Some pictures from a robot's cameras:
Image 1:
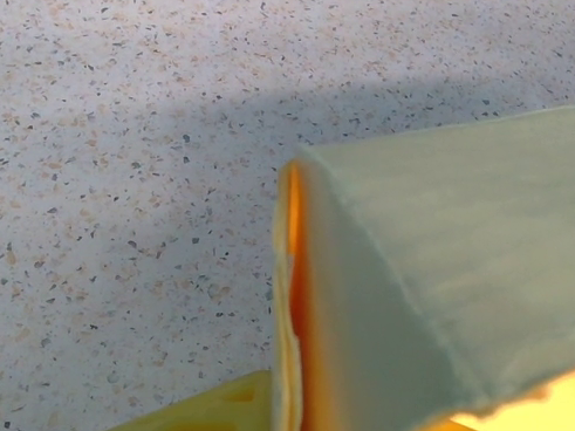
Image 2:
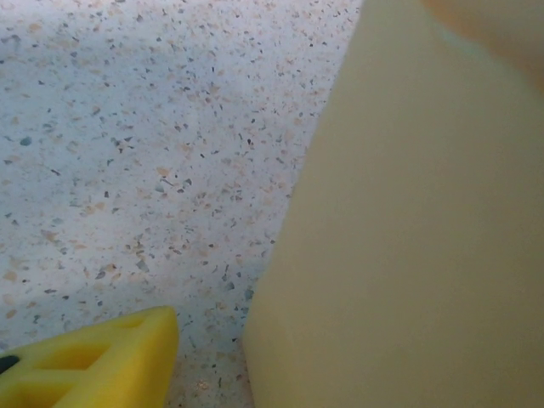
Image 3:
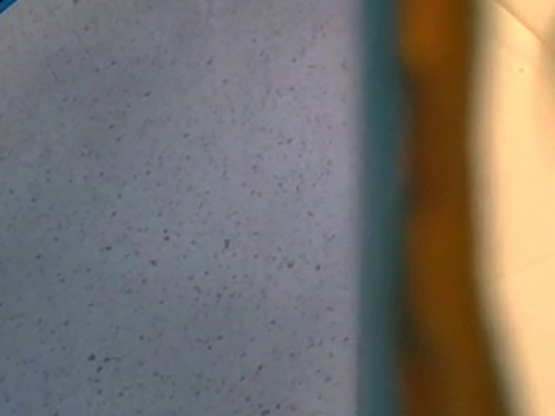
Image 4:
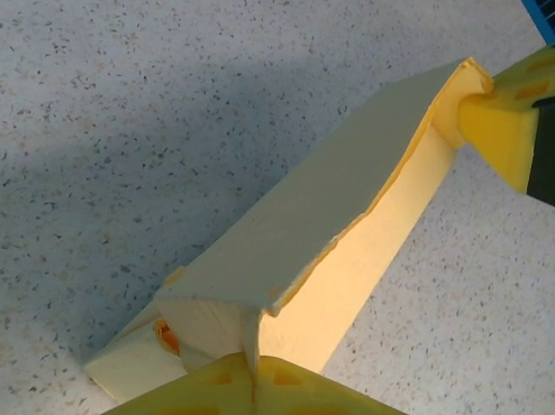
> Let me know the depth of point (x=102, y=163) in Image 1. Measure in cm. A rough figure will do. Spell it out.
twenty centimetres
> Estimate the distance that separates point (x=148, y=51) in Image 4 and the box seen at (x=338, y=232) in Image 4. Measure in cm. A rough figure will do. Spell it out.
twenty-one centimetres
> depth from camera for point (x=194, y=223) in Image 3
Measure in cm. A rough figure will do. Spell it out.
forty-nine centimetres
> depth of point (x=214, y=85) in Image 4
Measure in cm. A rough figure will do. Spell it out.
twenty-eight centimetres
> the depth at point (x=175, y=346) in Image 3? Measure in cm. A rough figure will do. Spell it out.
forty-four centimetres
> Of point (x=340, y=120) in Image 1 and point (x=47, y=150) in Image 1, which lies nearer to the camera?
point (x=47, y=150) in Image 1
